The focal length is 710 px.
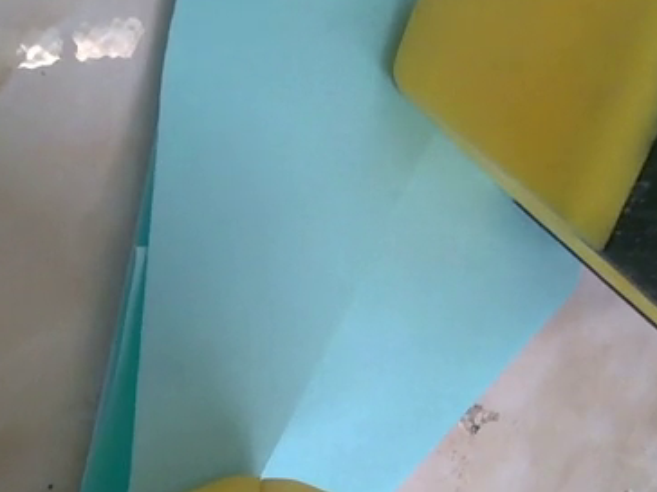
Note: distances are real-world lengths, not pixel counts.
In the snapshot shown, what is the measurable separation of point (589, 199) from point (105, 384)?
0.192 feet

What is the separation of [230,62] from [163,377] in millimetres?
41

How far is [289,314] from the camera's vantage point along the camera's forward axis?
0.333 ft

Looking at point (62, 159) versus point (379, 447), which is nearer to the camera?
point (62, 159)

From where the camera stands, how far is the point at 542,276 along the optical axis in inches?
5.49

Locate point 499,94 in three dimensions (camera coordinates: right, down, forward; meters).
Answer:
(0.019, -0.017, 0.082)

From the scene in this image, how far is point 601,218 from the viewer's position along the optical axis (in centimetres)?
7.2

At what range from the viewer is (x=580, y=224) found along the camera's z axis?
72 millimetres

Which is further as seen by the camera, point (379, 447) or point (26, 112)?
point (379, 447)

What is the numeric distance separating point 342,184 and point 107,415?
44 mm

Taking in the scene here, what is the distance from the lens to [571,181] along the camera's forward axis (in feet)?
0.241

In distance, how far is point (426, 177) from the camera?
11.2 cm

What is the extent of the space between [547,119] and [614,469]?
5.33 inches

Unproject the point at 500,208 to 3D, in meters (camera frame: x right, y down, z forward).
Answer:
(0.029, -0.006, 0.126)

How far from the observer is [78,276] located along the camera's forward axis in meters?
0.079

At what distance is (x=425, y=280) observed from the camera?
11.8cm

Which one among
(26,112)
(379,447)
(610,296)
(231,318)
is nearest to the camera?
(26,112)

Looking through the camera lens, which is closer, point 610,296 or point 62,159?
point 62,159

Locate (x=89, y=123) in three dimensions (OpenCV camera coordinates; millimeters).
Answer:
(-26, -13, 76)

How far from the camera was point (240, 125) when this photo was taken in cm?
8.8

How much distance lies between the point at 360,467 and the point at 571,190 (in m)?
0.066

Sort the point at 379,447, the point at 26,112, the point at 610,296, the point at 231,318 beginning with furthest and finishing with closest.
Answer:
1. the point at 610,296
2. the point at 379,447
3. the point at 231,318
4. the point at 26,112
